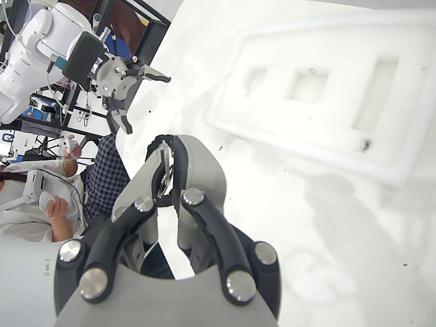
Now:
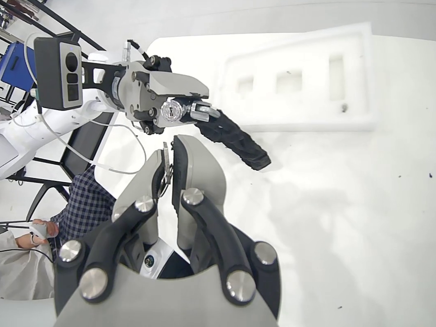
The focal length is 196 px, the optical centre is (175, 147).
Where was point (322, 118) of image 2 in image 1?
[329, 151]
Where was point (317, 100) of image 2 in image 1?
[333, 122]
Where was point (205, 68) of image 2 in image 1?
[225, 44]
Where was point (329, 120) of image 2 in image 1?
[336, 157]
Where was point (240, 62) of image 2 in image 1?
[258, 44]
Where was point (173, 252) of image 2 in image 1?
hidden
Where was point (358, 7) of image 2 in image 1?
out of view
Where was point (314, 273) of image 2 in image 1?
hidden
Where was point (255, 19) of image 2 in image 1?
out of view
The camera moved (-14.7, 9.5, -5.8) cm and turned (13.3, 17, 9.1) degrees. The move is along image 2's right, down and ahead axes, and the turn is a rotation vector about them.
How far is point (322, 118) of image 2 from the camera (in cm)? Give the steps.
Same point in image 1: (329, 151)
Lens distortion: too large to triangulate
Depth by eye ≈ 34.6 cm
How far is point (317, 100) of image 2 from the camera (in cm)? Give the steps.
Same point in image 1: (333, 122)
Lens distortion: too large to triangulate
Depth by eye ≈ 36.1 cm
